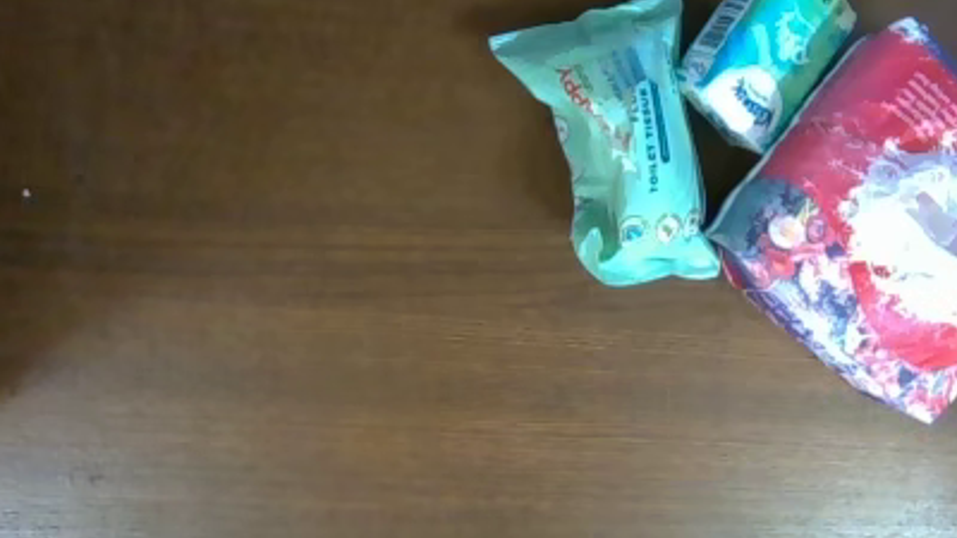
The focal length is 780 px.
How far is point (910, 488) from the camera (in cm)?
40.8
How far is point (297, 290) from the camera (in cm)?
35.1
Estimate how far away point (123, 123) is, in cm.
32.9
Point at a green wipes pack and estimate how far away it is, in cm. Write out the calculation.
Location: (589, 63)
Endpoints: (584, 16), (624, 286)
Apparent size = √((624 - 584)² + (286 - 16)²) = 273 px
True size ≈ 11.2 cm
Depth = focal length · true size / apparent size = 780 · 11.2 / 273 = 32.0 cm
